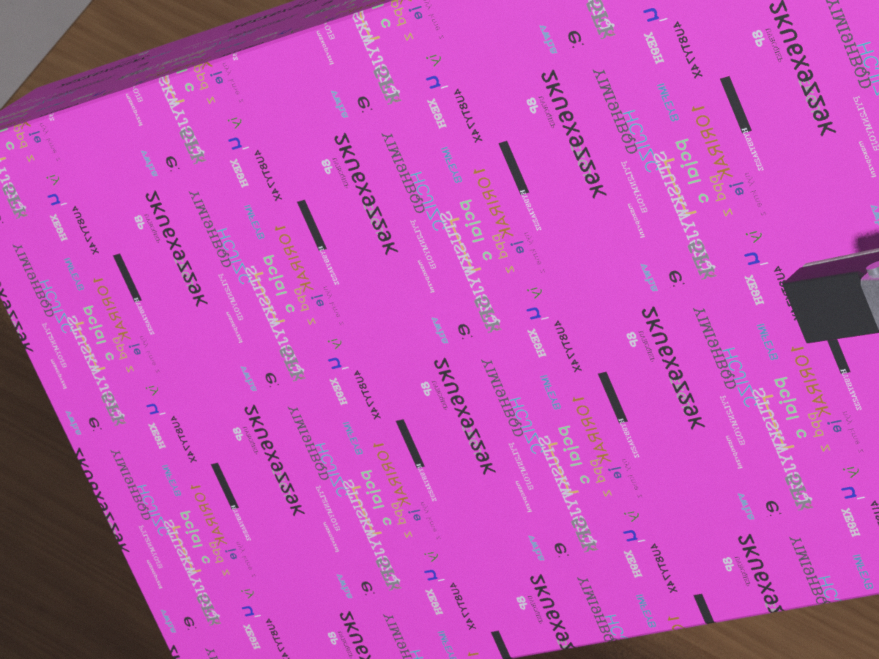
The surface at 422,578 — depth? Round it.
87 centimetres
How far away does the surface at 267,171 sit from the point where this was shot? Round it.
84 centimetres
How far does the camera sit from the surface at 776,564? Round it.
81 centimetres
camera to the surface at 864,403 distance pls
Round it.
78 centimetres
